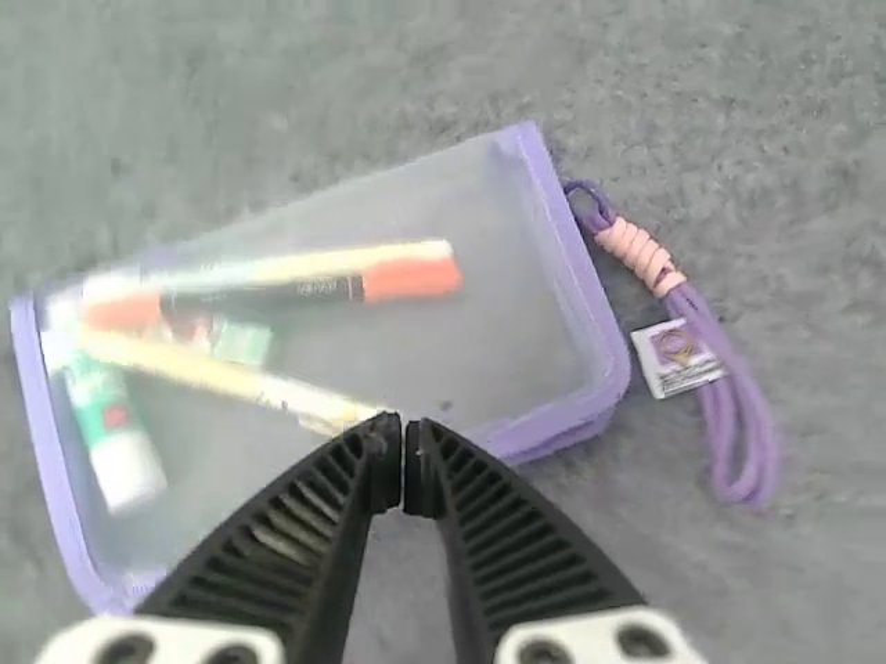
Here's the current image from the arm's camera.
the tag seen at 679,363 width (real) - 3.1 cm.
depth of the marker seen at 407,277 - 27.9 cm.
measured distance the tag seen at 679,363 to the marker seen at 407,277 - 12.3 cm.
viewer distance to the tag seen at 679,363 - 26.6 cm.
